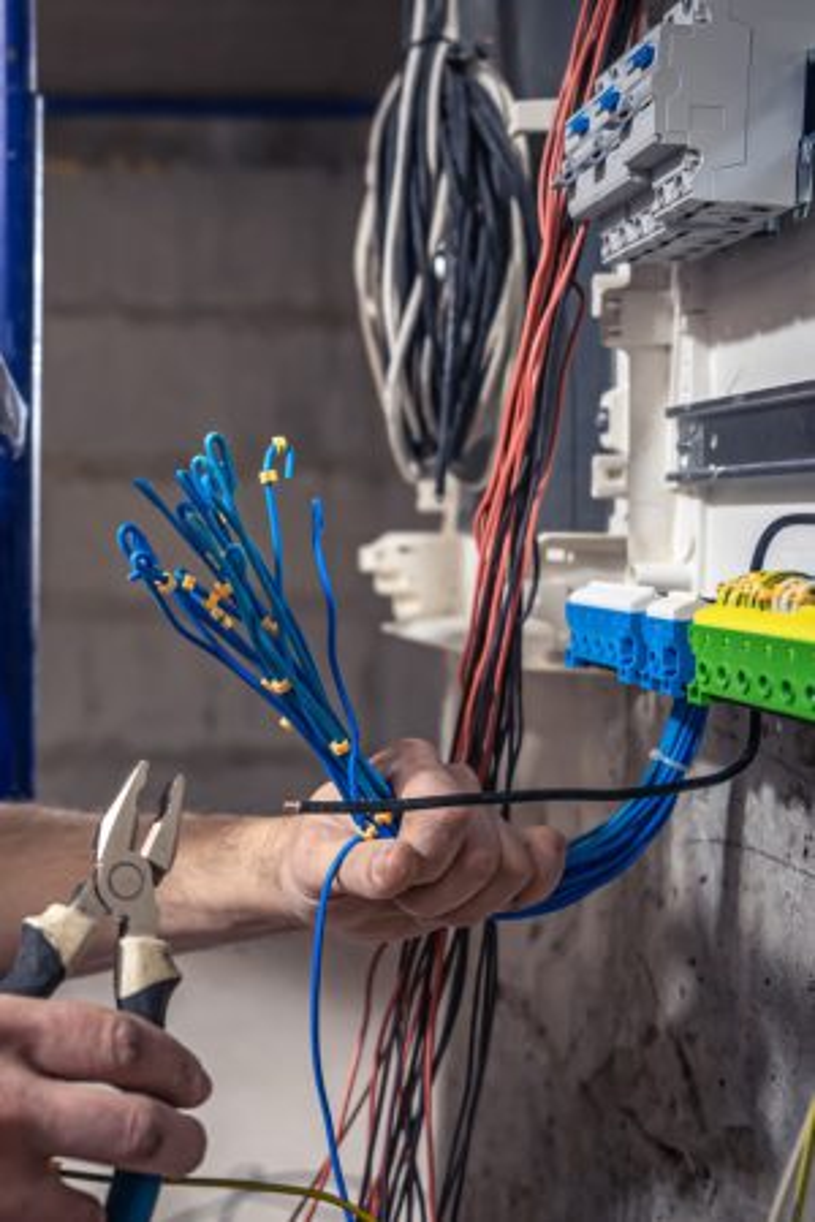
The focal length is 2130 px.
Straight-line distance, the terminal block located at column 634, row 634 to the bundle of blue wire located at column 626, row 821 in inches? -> Around 3.2 in
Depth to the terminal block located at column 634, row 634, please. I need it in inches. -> Around 35.6 in
